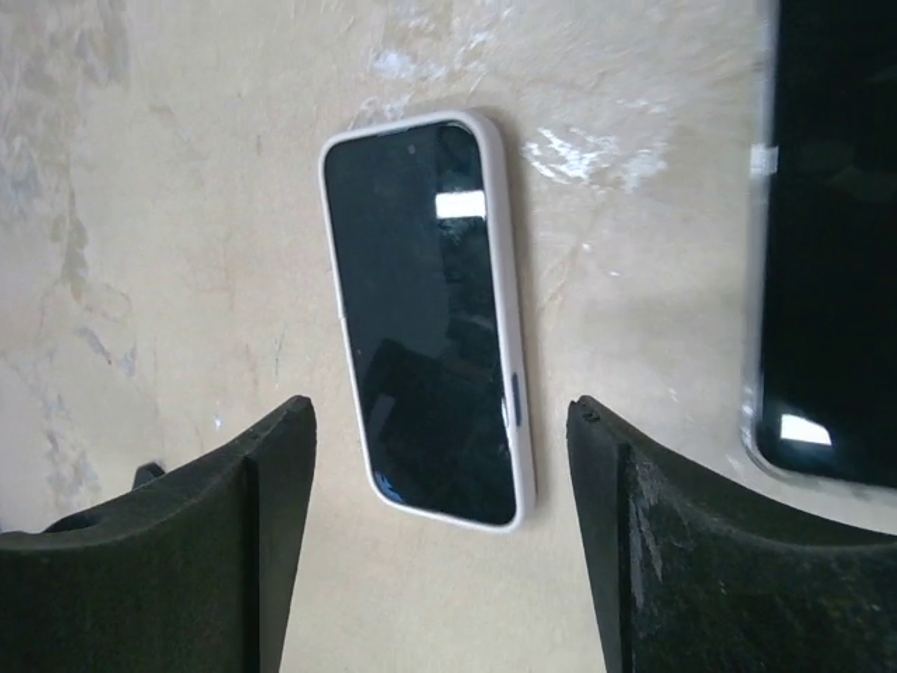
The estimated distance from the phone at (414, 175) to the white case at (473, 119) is 2.8 centimetres.
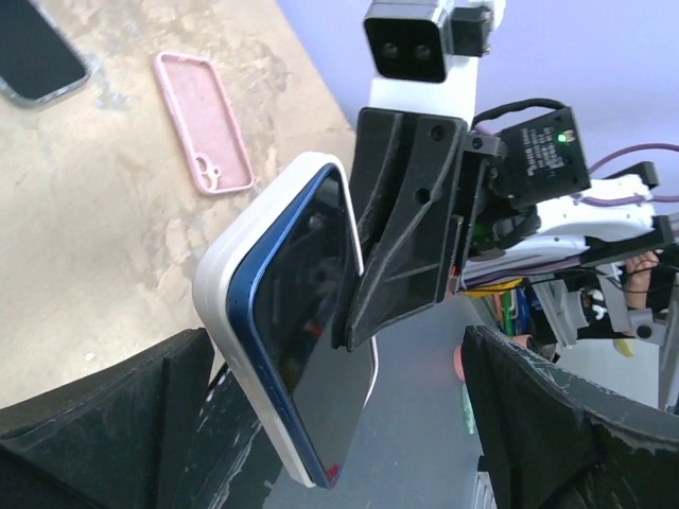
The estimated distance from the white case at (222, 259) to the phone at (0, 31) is 36.0 centimetres.
